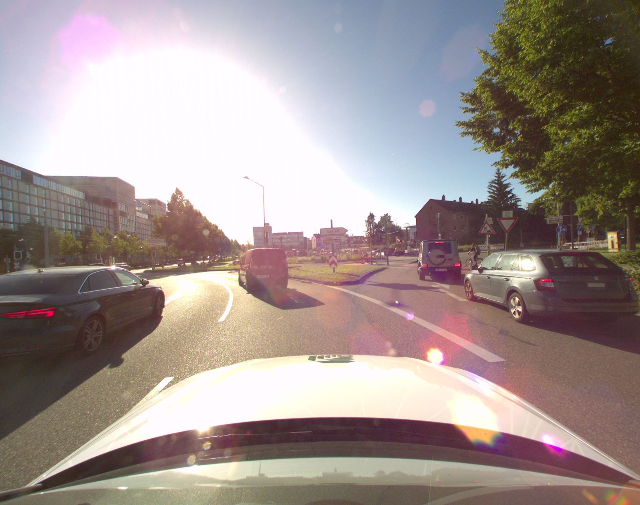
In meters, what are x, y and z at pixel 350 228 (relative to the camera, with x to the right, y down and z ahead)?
(1.95, -1.51, 17.29)

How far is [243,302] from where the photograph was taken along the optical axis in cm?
853

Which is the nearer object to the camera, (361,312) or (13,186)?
(361,312)

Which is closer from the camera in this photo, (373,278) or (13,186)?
(373,278)

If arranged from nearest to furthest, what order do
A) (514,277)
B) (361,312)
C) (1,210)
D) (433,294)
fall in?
(514,277) < (361,312) < (433,294) < (1,210)

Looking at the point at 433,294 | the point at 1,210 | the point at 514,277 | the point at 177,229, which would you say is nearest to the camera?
the point at 514,277

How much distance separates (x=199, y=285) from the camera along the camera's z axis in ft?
44.7

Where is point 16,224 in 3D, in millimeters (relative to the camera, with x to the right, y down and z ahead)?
(-81458, -7393, 76528)

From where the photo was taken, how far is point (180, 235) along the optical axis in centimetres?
4942

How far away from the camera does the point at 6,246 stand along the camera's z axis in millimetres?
56210

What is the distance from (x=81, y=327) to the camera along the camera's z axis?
4.27 m

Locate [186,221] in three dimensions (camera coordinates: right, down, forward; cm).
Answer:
(-2408, -549, 5058)

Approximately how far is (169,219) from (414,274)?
4689 cm

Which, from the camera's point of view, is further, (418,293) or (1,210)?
(1,210)

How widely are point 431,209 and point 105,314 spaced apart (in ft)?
234

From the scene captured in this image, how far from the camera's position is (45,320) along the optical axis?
371 cm

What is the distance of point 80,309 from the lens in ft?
13.9

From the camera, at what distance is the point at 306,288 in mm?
11354

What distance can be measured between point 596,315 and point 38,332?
900 cm

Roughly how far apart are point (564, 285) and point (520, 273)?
0.73m

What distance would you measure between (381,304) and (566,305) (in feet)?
12.9

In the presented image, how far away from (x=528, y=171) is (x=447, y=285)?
5.06 metres

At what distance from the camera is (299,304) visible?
794cm
